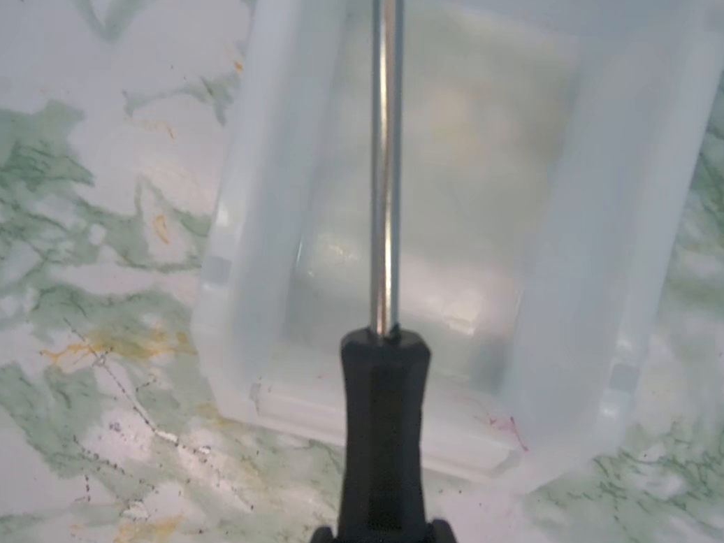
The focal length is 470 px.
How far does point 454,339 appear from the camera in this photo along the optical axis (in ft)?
0.665

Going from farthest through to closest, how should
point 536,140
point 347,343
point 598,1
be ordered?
1. point 536,140
2. point 598,1
3. point 347,343

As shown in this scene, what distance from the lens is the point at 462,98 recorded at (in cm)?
19.7

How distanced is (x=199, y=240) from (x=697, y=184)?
0.214m

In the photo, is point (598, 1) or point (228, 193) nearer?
point (228, 193)

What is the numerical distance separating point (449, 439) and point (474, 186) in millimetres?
97

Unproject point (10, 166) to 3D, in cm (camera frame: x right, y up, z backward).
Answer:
(-15.1, 4.2, -20.2)

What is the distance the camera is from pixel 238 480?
0.684 feet

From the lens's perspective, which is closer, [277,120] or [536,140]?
[277,120]

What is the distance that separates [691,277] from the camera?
0.664ft

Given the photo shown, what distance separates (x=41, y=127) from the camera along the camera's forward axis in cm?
20.1

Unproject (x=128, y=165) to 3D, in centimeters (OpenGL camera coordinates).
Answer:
(-10.0, 4.2, -20.2)

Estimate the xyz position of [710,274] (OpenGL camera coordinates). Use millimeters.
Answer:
(150, -2, -202)

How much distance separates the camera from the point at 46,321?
0.205 meters

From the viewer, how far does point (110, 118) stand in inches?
7.91

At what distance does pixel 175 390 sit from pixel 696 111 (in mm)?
209

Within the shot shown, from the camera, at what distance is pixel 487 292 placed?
20.2 centimetres

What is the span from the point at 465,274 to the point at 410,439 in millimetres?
131

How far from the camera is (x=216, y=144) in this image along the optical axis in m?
0.201

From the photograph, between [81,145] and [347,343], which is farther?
[81,145]

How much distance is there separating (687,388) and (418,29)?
186 millimetres

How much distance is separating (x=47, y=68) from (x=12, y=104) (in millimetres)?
21

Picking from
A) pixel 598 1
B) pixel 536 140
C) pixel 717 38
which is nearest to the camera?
pixel 717 38
